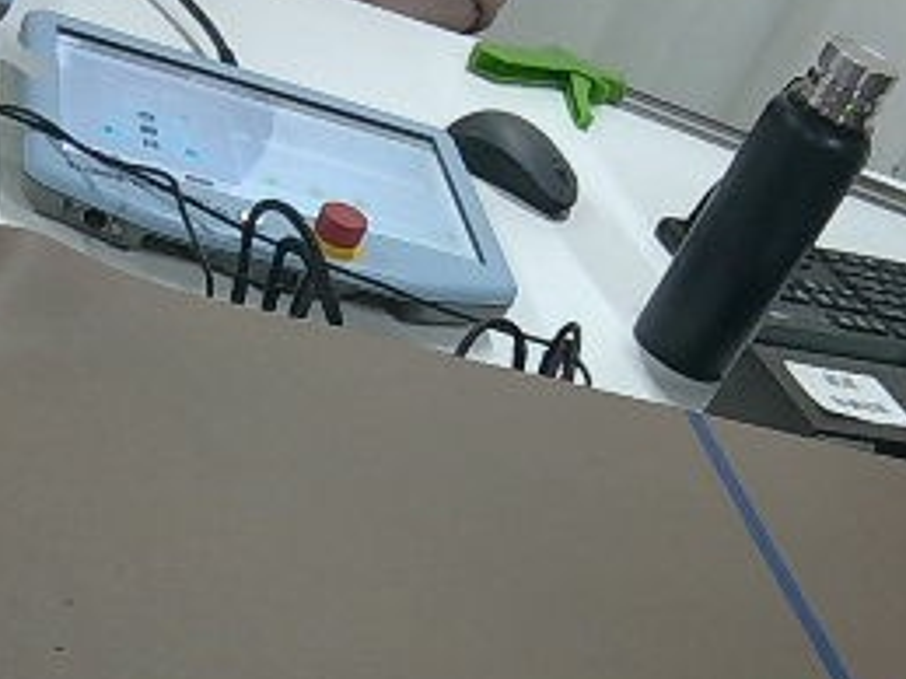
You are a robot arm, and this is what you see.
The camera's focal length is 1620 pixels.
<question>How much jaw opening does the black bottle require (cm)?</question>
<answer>Roughly 6.5 cm.</answer>
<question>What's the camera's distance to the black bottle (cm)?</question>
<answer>It's roughly 99.0 cm from the lens.</answer>
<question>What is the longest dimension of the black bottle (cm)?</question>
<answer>I'd put the black bottle at 22.9 cm.</answer>
